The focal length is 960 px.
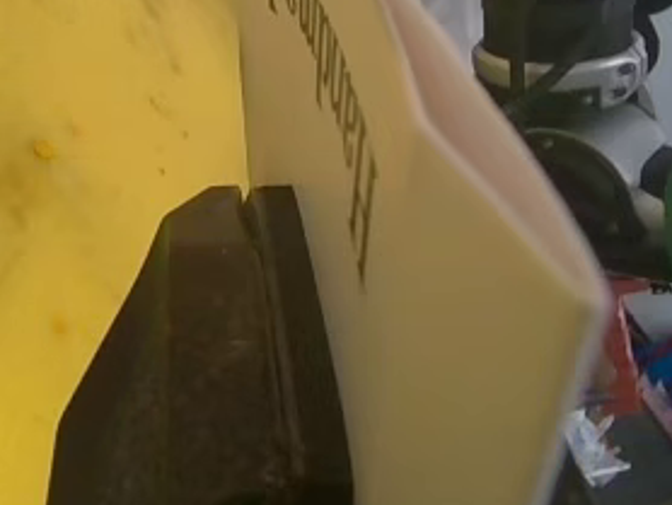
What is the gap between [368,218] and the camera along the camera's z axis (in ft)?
0.201

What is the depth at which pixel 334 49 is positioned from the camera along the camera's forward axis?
0.068 metres

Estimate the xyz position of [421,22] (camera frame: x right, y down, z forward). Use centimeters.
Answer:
(0.5, -1.5, 6.2)

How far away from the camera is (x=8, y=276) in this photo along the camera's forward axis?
0.690ft

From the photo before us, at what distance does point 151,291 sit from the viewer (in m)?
0.070

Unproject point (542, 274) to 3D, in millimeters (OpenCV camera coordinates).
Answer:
(10, 1, 50)

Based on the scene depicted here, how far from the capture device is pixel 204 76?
34.6cm

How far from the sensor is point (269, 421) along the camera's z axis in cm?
6.2

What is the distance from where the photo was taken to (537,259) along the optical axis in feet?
0.166

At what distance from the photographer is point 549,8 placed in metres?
0.408

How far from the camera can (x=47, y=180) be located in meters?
0.239
